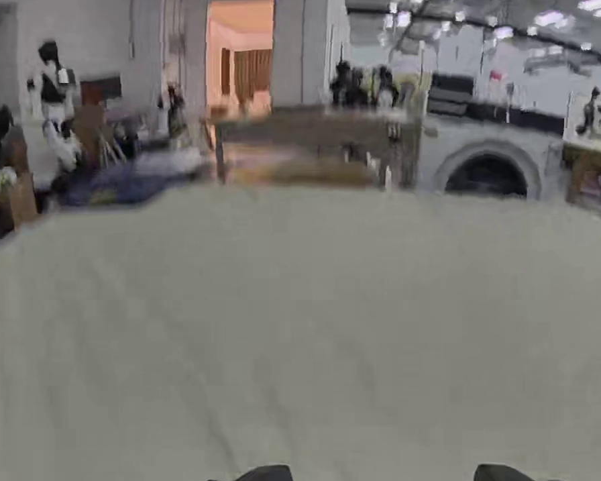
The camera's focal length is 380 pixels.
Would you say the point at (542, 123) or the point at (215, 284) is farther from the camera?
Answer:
the point at (542, 123)
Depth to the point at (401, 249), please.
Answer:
~23.9 inches
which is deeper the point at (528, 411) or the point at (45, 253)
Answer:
the point at (45, 253)
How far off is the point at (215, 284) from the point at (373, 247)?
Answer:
~10.4 inches
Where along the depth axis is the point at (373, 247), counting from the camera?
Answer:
~24.5 inches
